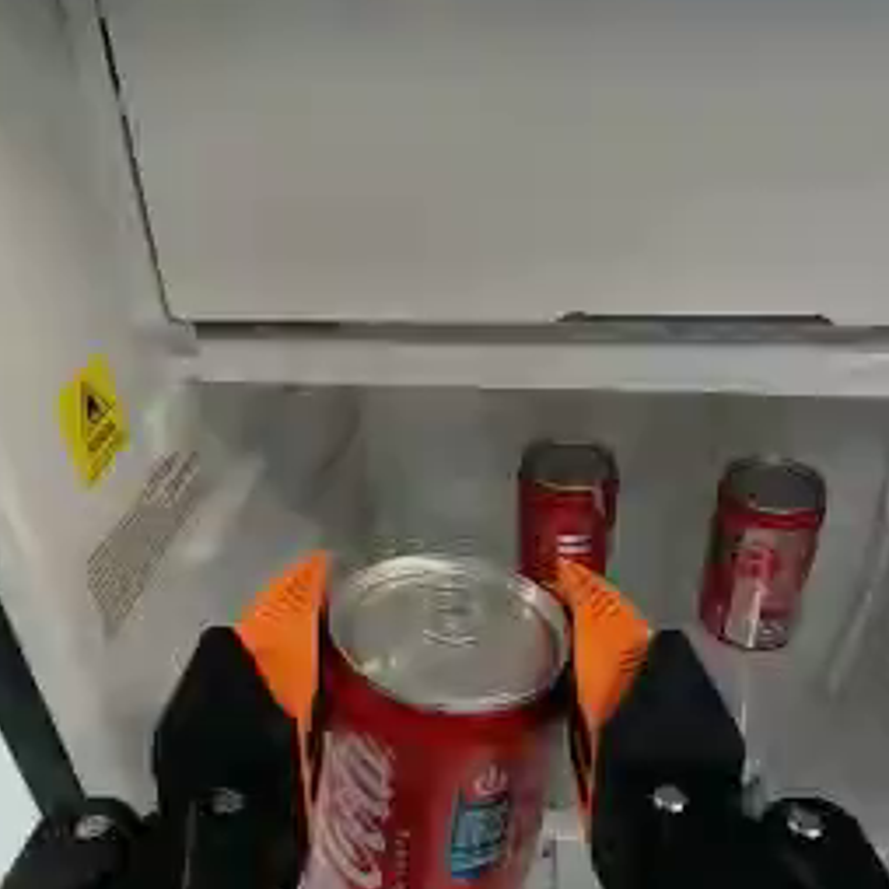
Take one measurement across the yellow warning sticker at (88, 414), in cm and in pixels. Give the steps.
True size ≈ 2.9 cm
Edges: (77, 376), (105, 466)
Apparent size = √((105 − 77)² + (466 − 376)²) = 94 px
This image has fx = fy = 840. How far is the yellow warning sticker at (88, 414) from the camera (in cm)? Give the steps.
Distance = focal length × true size / apparent size = 840 × 2.9 / 94 = 25.9 cm
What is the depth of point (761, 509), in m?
0.442
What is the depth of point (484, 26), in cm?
21.7
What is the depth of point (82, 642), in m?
0.249
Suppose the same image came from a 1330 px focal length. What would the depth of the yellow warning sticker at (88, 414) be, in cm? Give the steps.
Distance = focal length × true size / apparent size = 1330 × 2.9 / 94 = 41.0 cm
